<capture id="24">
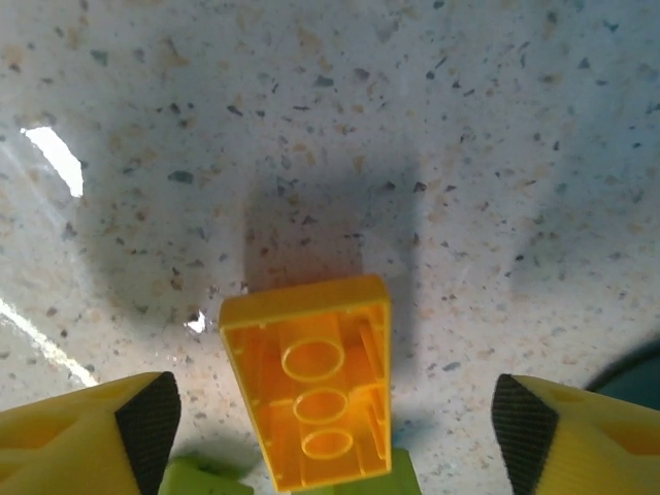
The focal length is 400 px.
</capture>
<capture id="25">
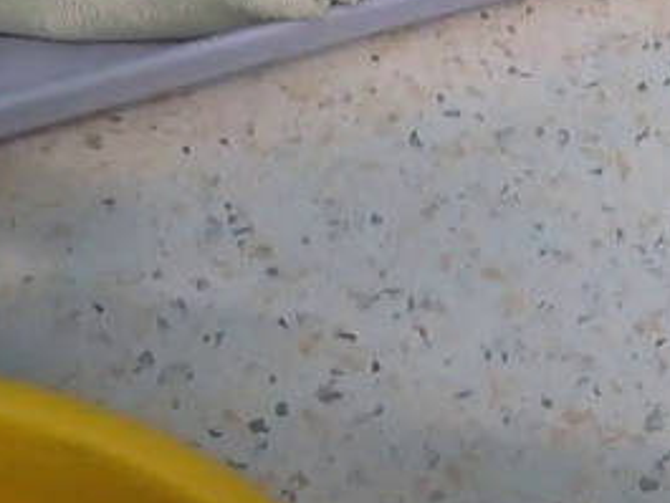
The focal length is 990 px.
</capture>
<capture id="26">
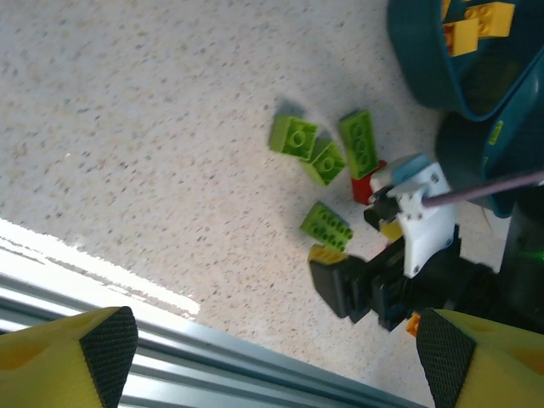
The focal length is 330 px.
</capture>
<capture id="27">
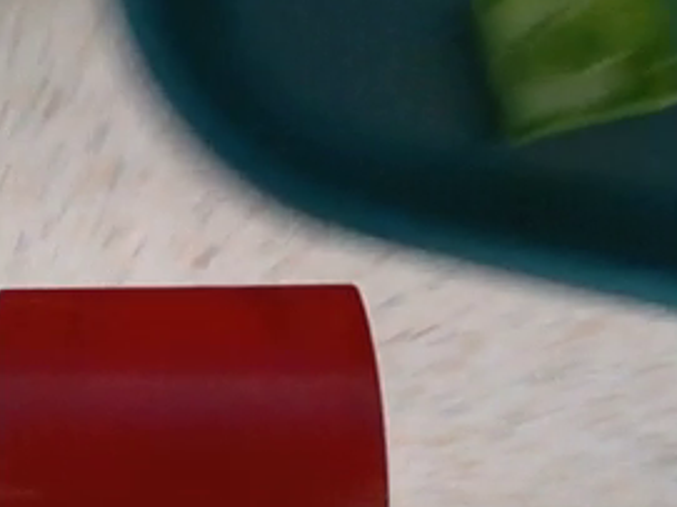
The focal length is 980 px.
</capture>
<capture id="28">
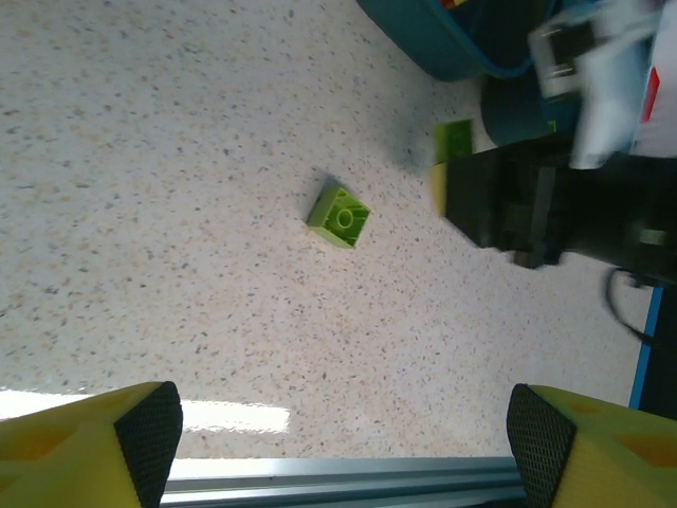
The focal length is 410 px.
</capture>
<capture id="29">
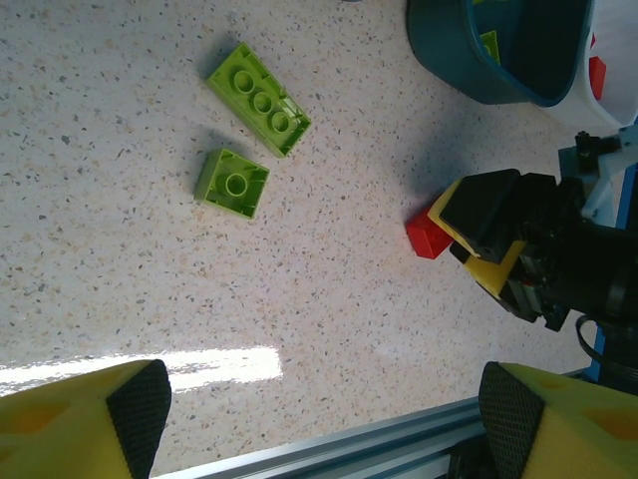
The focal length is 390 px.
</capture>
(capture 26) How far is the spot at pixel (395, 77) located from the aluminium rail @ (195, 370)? ~360 mm
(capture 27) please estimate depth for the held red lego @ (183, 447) ~72 mm
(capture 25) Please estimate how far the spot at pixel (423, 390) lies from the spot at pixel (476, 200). ~42 mm
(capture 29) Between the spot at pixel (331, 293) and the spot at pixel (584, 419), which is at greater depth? the spot at pixel (331, 293)
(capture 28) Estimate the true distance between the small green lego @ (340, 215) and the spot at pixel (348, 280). ~55 mm
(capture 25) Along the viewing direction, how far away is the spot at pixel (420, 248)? ~177 mm
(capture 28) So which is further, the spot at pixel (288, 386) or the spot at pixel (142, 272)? the spot at pixel (288, 386)
